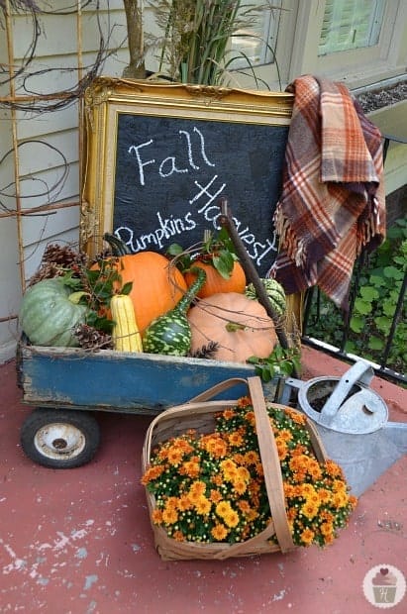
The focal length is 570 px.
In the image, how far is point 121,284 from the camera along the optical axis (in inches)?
77.7

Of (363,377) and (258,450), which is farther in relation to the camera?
(363,377)

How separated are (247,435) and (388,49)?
466 centimetres

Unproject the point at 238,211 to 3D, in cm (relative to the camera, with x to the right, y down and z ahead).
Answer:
(15, -40, 239)

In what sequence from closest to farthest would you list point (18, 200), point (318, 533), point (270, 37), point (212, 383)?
1. point (318, 533)
2. point (212, 383)
3. point (18, 200)
4. point (270, 37)

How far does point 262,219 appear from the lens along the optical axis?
2402 millimetres

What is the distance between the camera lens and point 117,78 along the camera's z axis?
6.74 feet

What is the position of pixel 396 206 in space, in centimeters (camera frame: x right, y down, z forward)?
(218, -114, 643)

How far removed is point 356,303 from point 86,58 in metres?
2.53

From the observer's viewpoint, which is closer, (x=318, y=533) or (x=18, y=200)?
(x=318, y=533)

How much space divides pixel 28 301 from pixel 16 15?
106 cm

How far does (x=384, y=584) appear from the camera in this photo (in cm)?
176

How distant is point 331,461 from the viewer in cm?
170

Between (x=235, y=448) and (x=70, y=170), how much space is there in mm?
1470

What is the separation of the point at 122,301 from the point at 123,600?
89cm

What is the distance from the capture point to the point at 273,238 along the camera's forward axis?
2.44 metres

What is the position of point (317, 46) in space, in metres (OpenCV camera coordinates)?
(0.80, -1.83, 4.00)

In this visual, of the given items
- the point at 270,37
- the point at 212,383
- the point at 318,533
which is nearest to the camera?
the point at 318,533

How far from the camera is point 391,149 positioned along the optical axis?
5004 mm

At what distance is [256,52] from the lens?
149 inches

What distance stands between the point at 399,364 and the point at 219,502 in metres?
2.77

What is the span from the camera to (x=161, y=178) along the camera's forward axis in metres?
2.26
